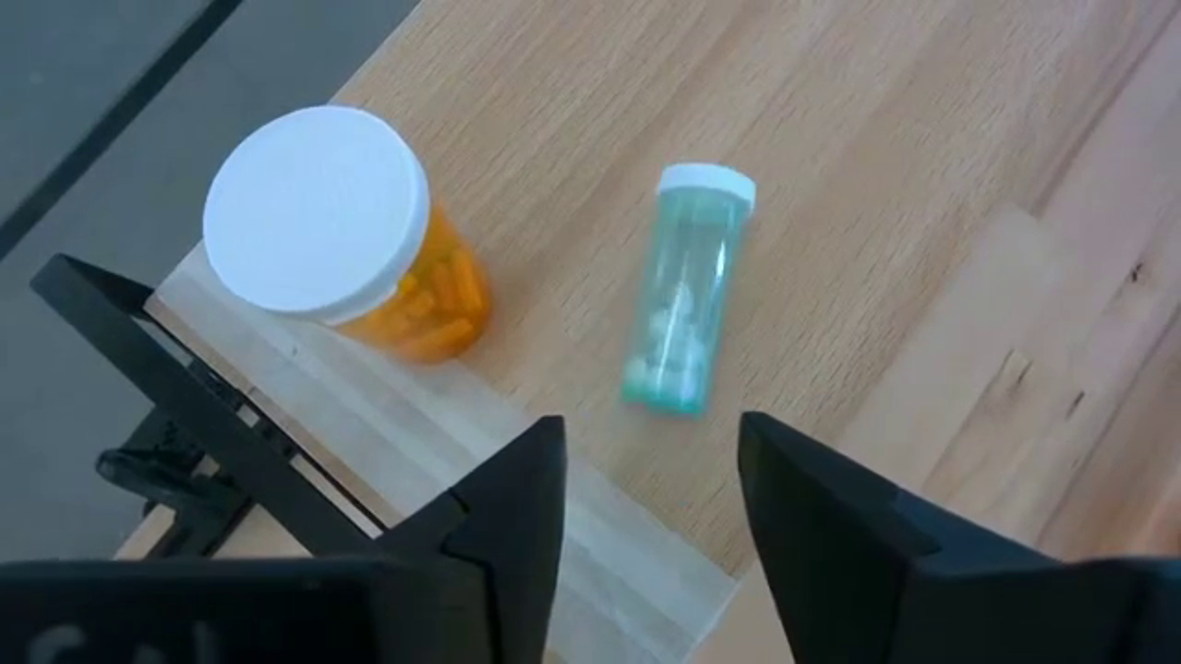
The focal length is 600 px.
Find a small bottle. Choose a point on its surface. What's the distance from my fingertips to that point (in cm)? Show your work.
Where the fingertips would meet: pixel (651, 442), depth ≈ 11.0 cm
Small bottle: pixel (707, 192), depth ≈ 16.6 cm
Ahead = object depth - fingertip depth = 16.6 - 11.0 = 5.6 cm
Right of the fingertips ≈ 2.1 cm
Down from the fingertips ≈ -5.9 cm
Distance = √(ahead² + right² + down²) = √(5.6² + 2.1² + (-5.9)²) = 8.4 cm
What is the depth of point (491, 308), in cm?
18.0
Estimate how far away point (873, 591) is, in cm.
6.3
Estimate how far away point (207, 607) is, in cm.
3.6
